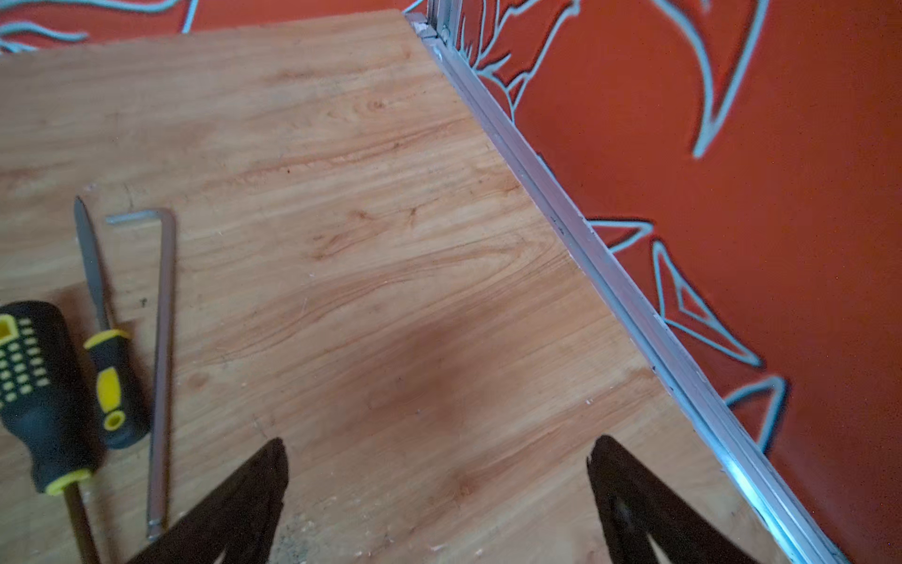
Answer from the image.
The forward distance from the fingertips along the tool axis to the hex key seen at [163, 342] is 8.5 centimetres.
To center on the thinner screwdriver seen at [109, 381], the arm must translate left.
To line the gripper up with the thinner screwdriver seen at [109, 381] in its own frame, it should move 16.6 centimetres left and 3.0 centimetres down.
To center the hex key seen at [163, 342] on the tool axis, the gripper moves 15.7 centimetres left and 2.8 centimetres down.
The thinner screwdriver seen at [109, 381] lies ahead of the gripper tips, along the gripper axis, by 5.9 centimetres.
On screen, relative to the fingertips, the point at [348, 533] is lower.
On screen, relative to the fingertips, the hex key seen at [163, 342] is higher.
